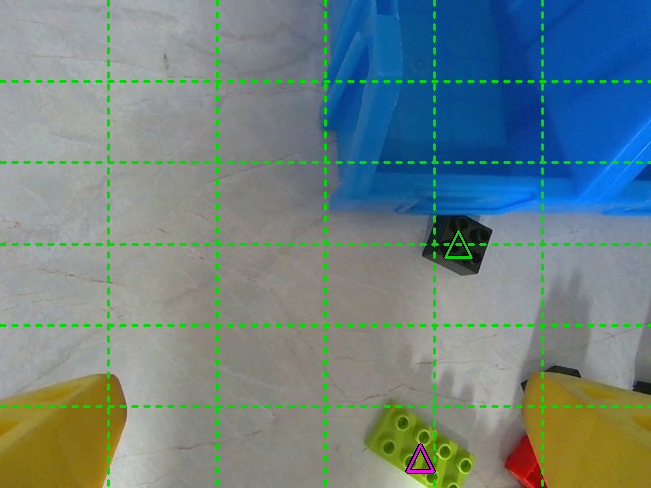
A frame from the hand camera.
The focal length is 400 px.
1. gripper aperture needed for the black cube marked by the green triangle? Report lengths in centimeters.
3.6
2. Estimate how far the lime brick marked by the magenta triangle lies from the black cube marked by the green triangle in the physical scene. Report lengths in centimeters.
13.1
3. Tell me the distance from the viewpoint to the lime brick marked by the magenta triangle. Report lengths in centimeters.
23.6
